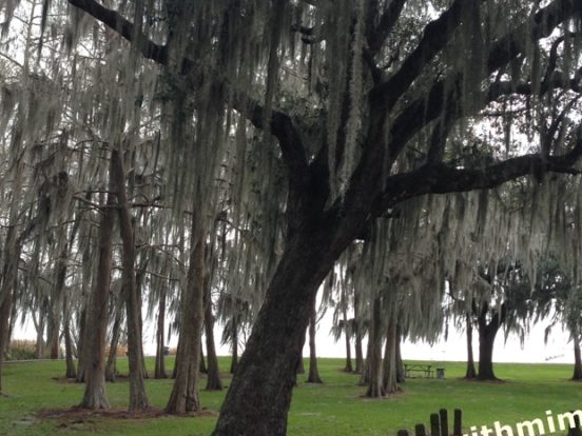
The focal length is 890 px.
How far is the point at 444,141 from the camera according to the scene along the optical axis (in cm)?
976

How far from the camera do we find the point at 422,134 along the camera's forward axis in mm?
12520

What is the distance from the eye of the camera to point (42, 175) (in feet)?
57.8

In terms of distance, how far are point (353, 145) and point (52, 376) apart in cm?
2324

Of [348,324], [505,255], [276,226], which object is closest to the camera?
[276,226]

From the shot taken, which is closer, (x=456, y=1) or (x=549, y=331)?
(x=456, y=1)

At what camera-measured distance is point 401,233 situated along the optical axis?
40.2 feet

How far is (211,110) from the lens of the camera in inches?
367

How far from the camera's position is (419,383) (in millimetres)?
31361

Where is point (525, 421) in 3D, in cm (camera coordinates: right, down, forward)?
(451, 393, 1770)

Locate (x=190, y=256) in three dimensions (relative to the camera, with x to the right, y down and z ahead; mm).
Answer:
(-1985, 755, 17380)

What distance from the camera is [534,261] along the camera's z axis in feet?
70.0

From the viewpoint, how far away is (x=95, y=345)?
17626 millimetres

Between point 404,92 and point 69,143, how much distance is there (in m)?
9.49

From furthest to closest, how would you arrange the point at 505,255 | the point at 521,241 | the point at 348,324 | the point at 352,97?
the point at 348,324
the point at 505,255
the point at 521,241
the point at 352,97

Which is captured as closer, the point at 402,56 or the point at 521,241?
the point at 402,56

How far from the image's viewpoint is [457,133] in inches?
433

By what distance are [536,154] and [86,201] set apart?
1009 centimetres

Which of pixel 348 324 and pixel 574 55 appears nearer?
pixel 574 55

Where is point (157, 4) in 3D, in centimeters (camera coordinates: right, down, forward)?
(-140, -224, 913)

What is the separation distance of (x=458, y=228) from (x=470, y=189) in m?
4.00

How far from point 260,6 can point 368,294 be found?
34.4 ft

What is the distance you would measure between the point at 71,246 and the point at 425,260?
8.52 meters
